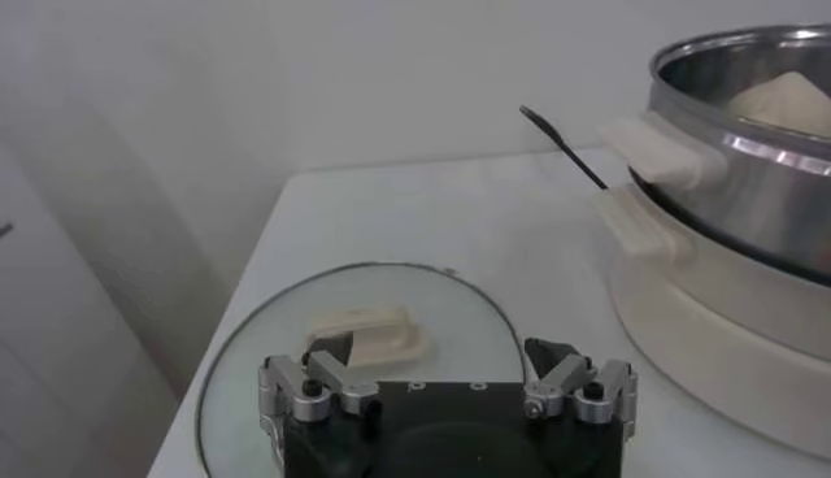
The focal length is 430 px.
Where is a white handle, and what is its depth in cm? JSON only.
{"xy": [668, 156], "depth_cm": 26.0}
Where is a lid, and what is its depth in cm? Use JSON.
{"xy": [474, 347], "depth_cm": 39.0}
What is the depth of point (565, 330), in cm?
40.5
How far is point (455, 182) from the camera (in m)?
0.635
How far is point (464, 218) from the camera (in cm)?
55.9
